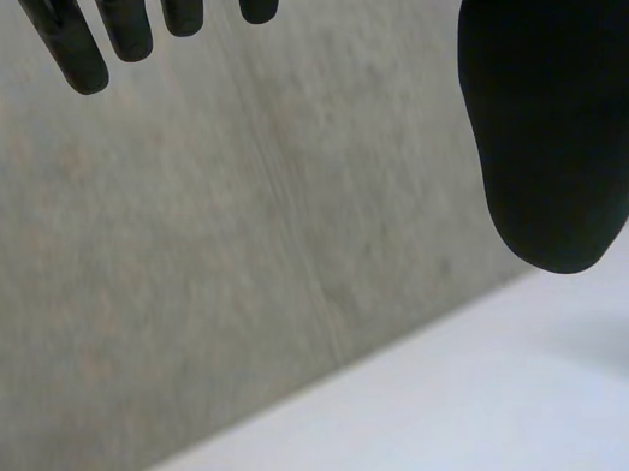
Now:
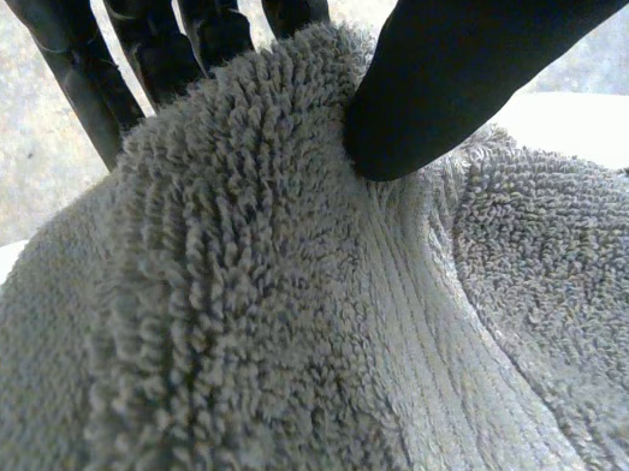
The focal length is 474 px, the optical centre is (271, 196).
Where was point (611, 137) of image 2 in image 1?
out of view
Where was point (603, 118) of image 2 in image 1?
out of view
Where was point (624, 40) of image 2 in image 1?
out of view
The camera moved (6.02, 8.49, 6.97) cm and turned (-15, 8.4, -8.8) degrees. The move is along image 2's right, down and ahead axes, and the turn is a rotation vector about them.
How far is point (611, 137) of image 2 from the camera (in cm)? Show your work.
Match in image 1: out of view, so can't triangulate
Depth ~ 55.7 cm
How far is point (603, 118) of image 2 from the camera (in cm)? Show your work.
Match in image 1: out of view, so can't triangulate
Depth ~ 63.7 cm
